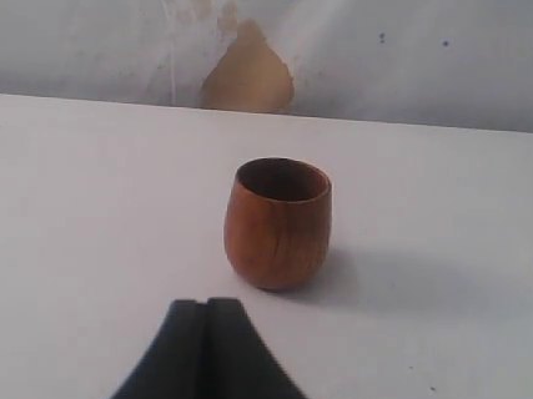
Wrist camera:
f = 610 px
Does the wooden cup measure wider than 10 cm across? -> no
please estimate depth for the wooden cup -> ~39.4 cm
